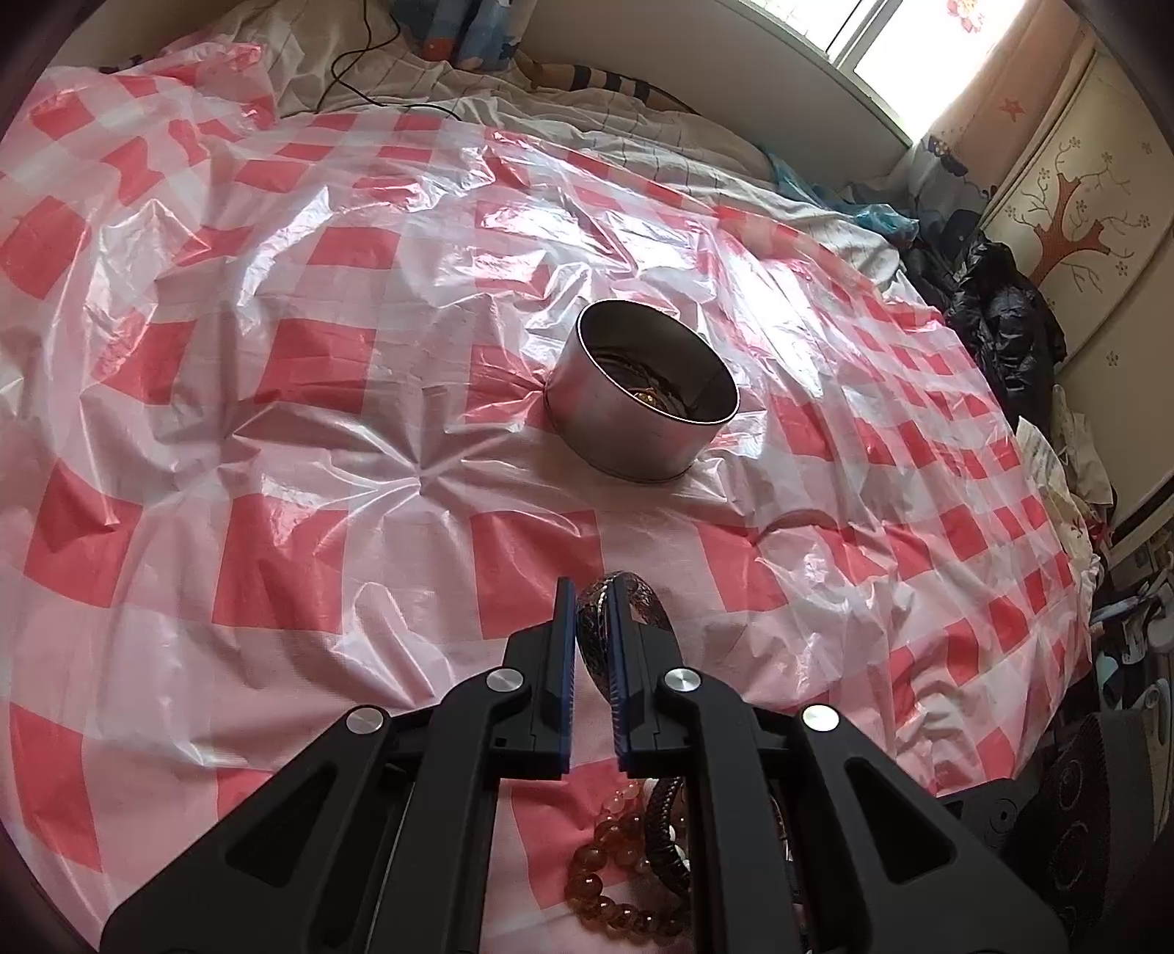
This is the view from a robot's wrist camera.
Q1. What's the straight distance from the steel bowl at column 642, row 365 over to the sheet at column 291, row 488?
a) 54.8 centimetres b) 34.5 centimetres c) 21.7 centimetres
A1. c

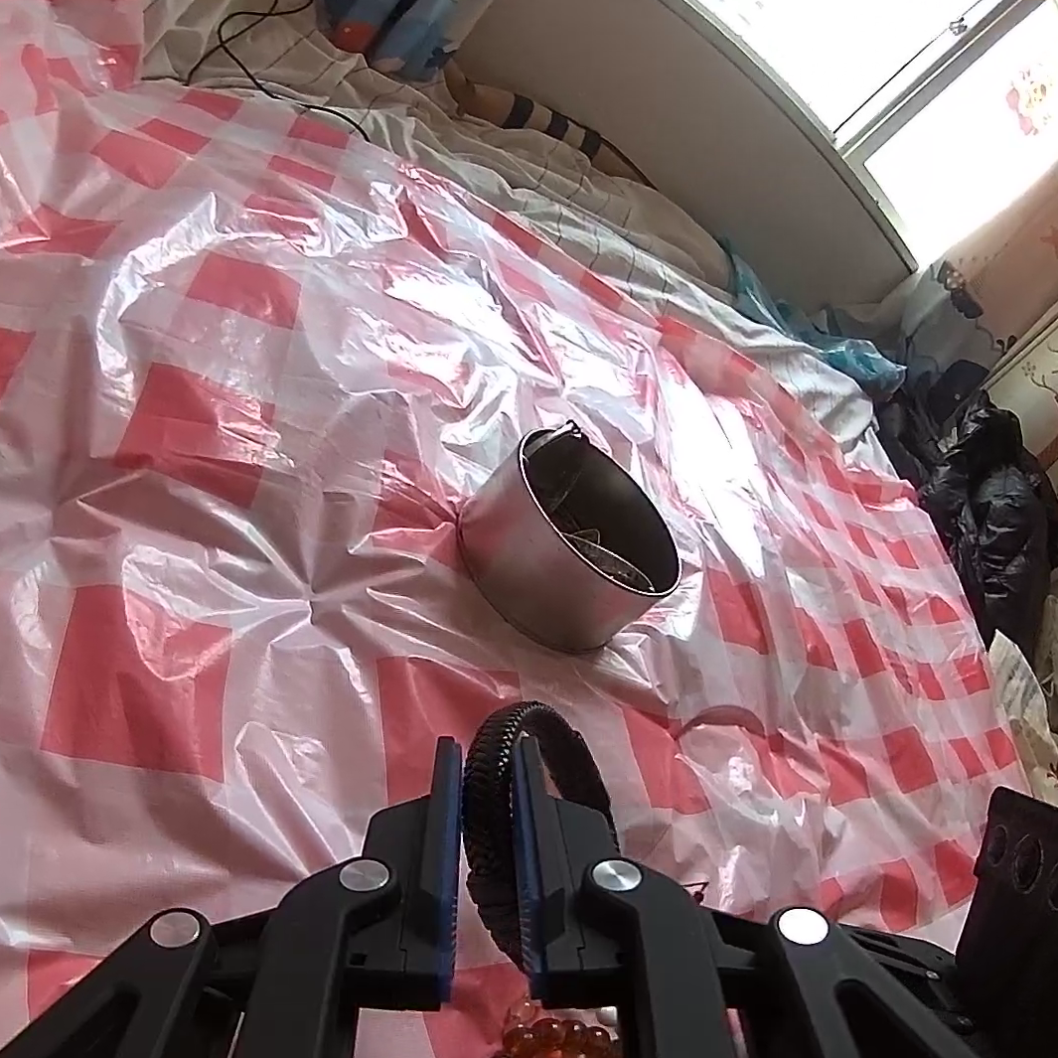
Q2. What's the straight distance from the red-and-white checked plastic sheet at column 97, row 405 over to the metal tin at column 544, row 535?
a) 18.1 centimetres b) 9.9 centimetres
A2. a

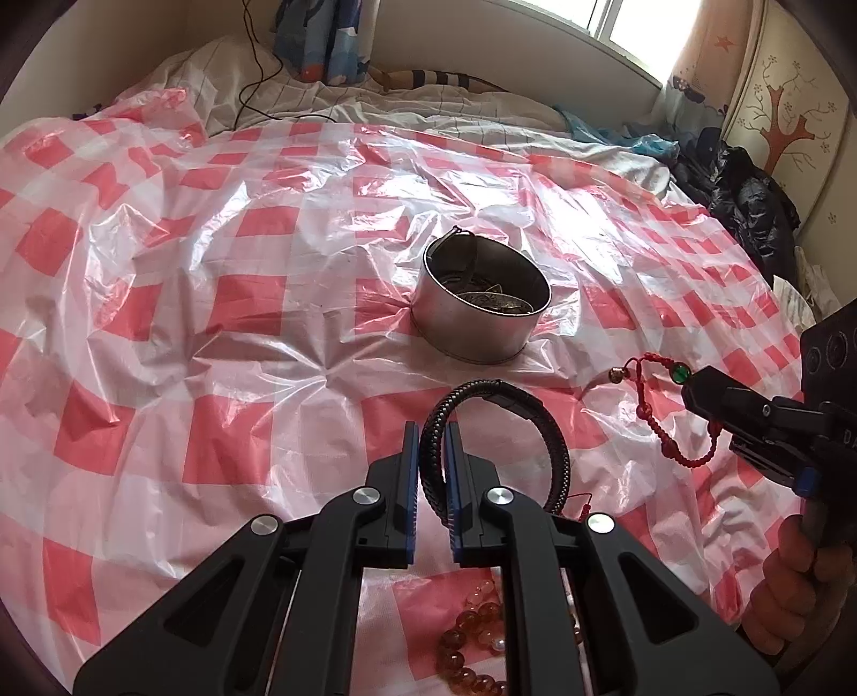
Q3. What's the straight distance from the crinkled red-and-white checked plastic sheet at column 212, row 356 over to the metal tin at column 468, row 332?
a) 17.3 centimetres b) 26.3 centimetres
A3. a

